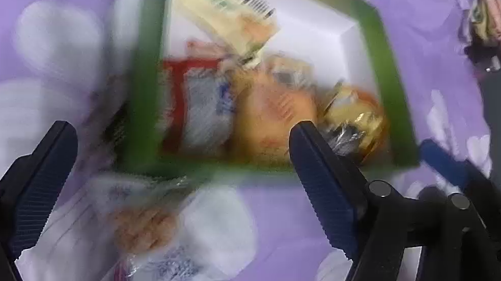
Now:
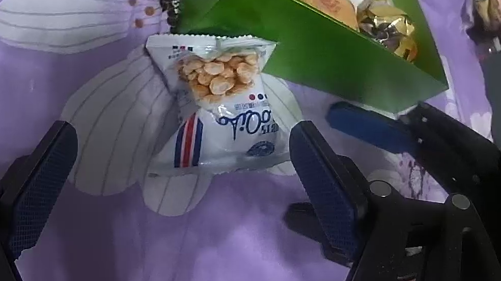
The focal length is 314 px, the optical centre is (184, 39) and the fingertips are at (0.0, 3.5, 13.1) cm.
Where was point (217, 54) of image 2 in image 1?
[149, 203]
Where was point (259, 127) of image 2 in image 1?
[178, 273]
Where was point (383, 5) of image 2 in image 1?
[345, 104]
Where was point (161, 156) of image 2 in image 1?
out of view
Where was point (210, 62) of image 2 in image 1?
[134, 220]
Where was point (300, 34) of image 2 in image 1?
[236, 176]
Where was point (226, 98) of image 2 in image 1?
[146, 253]
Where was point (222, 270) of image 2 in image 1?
out of view
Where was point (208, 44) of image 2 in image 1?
[145, 187]
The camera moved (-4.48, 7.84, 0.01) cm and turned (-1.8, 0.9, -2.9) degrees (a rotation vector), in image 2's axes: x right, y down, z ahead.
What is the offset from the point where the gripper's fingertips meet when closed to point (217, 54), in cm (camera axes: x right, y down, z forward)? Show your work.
Same point in image 1: (149, 203)
Lens distortion: too large to triangulate
Depth by eye ≈ 15.2 cm
Right of the camera = (x - centre x) * depth / focal length = (217 - 184) * 15.2 / 314 = 1.6 cm
Down from the camera = (y - centre y) * depth / focal length = (54 - 39) * 15.2 / 314 = 0.7 cm
From the fingertips = (right, down, depth) - fingertips = (1.6, 0.7, 15.2) - (0.0, 3.5, 13.1) = (1.6, -2.8, 2.1) cm
Would closing now pinch that exact spot? no
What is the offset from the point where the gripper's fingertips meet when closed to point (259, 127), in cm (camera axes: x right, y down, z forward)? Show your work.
Same point in image 1: (178, 273)
Lens distortion: too large to triangulate
Depth by eye ≈ 13.1 cm
Right of the camera ≈ 3.3 cm
Down from the camera ≈ 3.9 cm
From the fingertips = (right, down, depth) - fingertips = (3.3, 3.9, 13.1) - (0.0, 3.5, 13.1) = (3.3, 0.4, 0.0) cm
Would closing now pinch that exact spot? maybe
